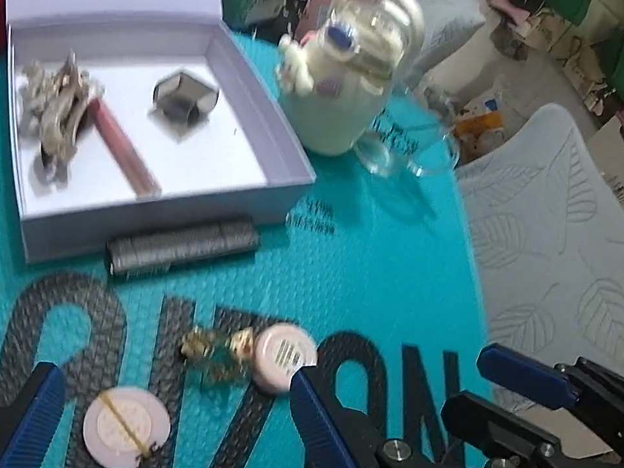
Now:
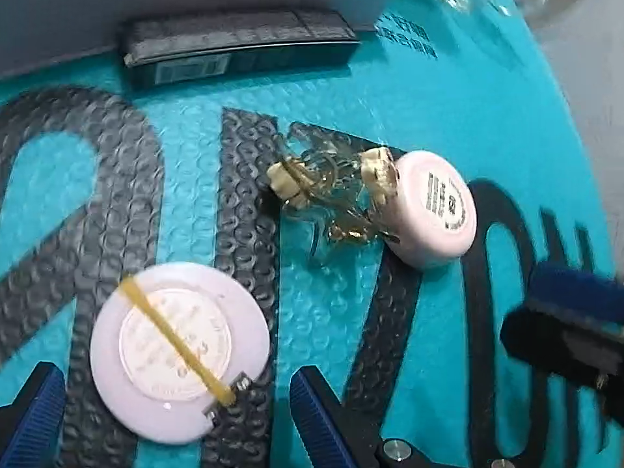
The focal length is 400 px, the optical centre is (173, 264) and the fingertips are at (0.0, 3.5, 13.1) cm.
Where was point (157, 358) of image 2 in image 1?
[115, 431]
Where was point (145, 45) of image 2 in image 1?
[121, 259]
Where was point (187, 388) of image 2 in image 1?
[128, 446]
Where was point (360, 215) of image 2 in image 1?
[227, 368]
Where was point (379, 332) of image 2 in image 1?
[240, 427]
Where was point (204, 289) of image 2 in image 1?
[139, 400]
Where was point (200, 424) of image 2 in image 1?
[133, 464]
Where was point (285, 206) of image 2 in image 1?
[189, 360]
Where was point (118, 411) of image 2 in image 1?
[94, 453]
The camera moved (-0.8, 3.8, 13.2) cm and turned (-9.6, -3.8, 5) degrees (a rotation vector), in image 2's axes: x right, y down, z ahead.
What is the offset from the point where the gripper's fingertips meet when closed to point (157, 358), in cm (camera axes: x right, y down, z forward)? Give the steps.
Same point in image 1: (115, 431)
Lens distortion: too large to triangulate
Depth ≈ 11.5 cm
Right of the camera = (x − centre x) × depth / focal length = (157 − 173) × 11.5 / 400 = -0.5 cm
Down from the camera = (y − centre y) × depth / focal length = (358 − 264) × 11.5 / 400 = 2.7 cm
Offset = (right, down, depth) − fingertips = (-0.5, 2.7, 11.5) − (0.0, 3.5, 13.1) = (-0.5, -0.8, -1.6) cm
Would closing now pinch that exact spot? maybe
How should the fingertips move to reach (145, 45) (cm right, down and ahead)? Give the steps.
Same point in image 1: (121, 259)
Lens distortion: too large to triangulate
Depth ≈ 13.8 cm
Right of the camera ≈ -1.1 cm
Down from the camera ≈ -8.5 cm
Offset = (right, down, depth) − fingertips = (-1.1, -8.5, 13.8) − (0.0, 3.5, 13.1) = (-1.1, -12.0, 0.7) cm
Would closing now pinch that exact spot? no
